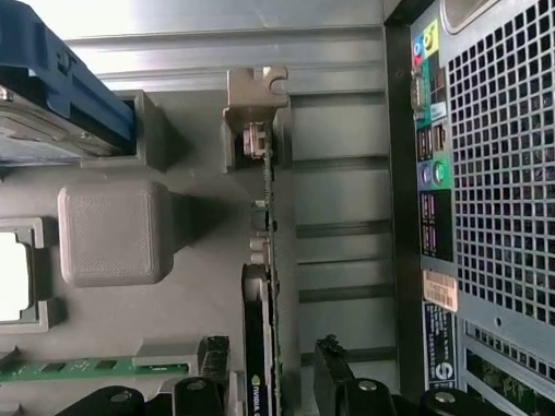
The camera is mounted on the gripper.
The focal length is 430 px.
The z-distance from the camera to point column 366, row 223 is 269 millimeters.
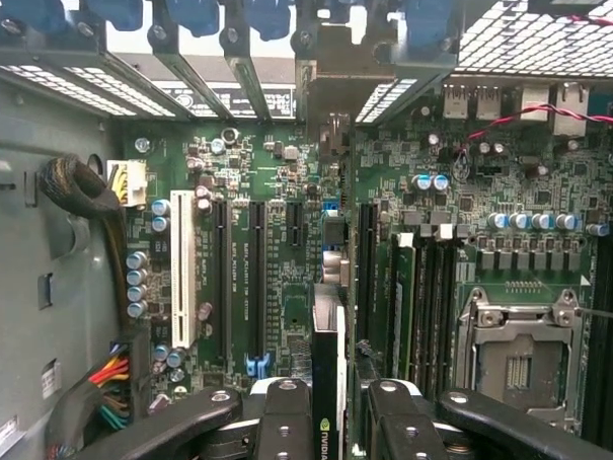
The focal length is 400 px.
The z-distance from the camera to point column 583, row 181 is 229 millimeters.
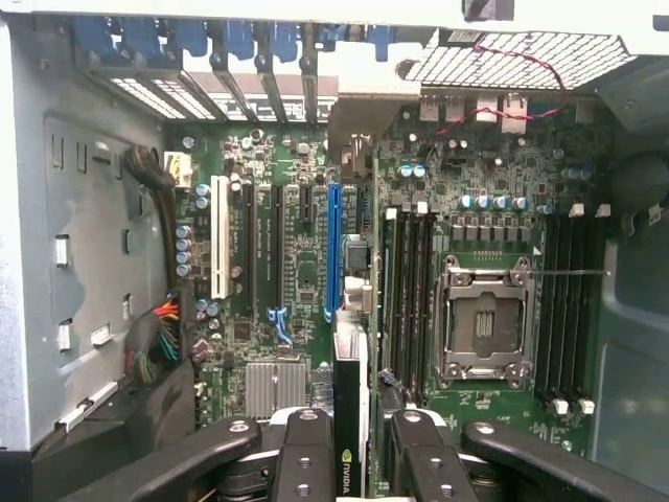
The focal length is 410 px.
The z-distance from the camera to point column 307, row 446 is 92 millimeters.
